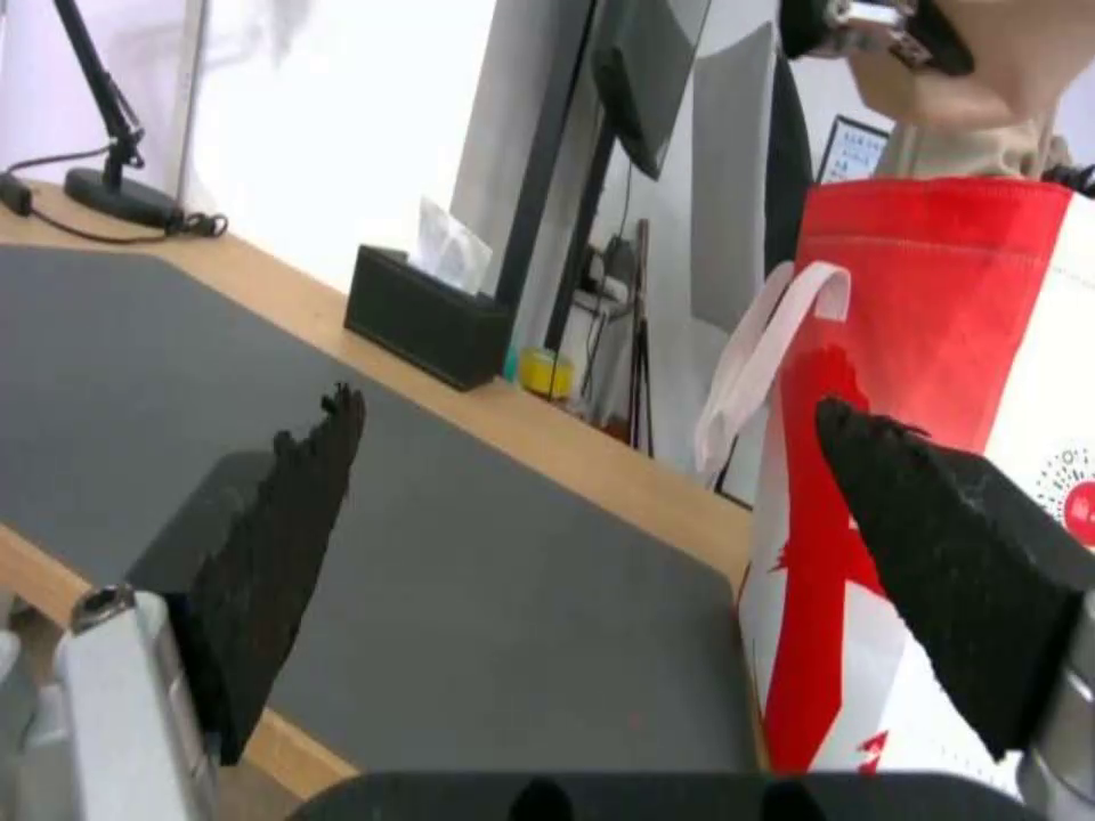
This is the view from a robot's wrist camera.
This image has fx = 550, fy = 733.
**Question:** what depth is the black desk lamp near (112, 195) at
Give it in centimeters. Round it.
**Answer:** Estimated at 81 centimeters.

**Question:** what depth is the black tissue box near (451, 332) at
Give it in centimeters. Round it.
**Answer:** Estimated at 76 centimeters.

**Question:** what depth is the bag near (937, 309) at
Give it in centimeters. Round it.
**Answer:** Estimated at 25 centimeters.

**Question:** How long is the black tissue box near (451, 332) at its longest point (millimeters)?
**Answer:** Around 239 millimeters, longest side.

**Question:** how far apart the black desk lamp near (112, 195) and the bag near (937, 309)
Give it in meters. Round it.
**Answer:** Somewhere around 1.02 meters.

